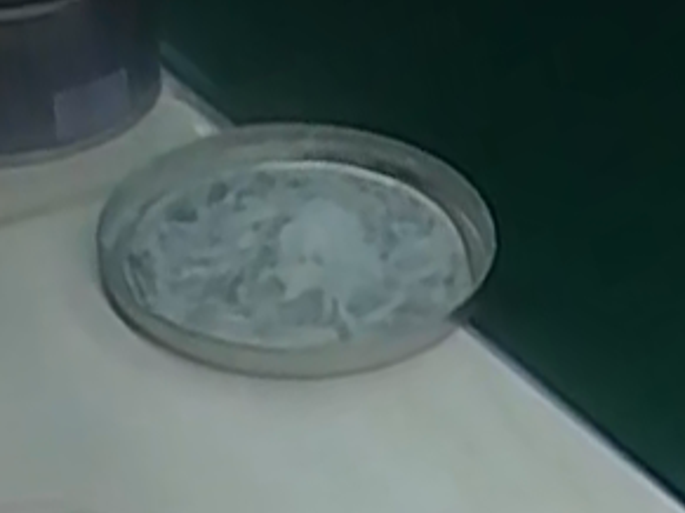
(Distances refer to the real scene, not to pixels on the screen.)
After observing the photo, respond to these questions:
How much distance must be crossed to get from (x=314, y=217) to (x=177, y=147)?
71 millimetres

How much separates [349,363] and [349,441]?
0.107 ft

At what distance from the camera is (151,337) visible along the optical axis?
0.434m

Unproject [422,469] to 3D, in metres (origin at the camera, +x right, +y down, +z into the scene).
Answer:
(0.022, 0.060, 0.396)

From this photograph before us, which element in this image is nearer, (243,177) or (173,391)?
(173,391)

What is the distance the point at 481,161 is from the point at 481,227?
247 mm

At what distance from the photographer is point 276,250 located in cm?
47.8

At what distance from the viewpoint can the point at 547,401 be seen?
1.392ft

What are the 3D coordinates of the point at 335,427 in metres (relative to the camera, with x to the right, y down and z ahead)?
(-0.002, 0.049, 0.408)

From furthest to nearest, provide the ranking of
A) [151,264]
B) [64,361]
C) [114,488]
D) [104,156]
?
[104,156], [151,264], [64,361], [114,488]

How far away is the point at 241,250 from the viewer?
1.580ft

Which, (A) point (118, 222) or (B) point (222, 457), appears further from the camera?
(A) point (118, 222)

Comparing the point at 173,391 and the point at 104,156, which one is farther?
the point at 104,156

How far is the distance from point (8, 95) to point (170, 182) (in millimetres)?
96

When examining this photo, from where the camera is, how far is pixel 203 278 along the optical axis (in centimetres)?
47.1

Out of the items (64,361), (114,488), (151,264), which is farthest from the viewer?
(151,264)

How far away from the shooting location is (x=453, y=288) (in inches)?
18.81

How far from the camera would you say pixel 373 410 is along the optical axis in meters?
0.415

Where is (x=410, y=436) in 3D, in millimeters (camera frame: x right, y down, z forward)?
(20, 52, 407)

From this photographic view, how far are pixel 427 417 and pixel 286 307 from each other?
64 millimetres

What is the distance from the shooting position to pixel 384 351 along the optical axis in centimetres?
43.5

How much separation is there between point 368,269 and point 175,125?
11.7 cm

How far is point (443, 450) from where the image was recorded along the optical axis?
15.88 inches
